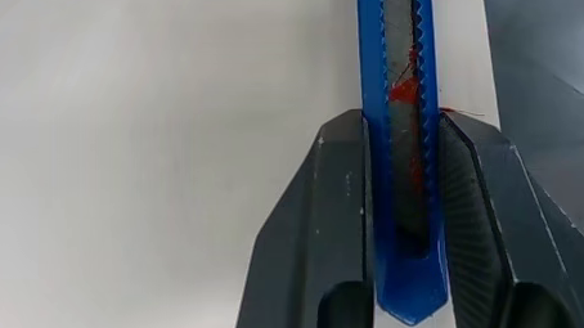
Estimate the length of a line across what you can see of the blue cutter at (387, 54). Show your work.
True size ≈ 1.5 cm
Edge pixels: (359, 56), (433, 52)
Size in the image = √((433 - 359)² + (56 - 52)²) = 74 px
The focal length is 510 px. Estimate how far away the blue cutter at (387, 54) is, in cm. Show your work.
Depth = focal length · true size / size in the image = 510 · 1.5 / 74 = 10.3 cm
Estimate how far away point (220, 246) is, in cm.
9.9
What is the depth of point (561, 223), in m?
0.067
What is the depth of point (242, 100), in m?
0.104
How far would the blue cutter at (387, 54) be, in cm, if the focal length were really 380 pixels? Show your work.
Depth = focal length · true size / size in the image = 380 · 1.5 / 74 = 7.7 cm
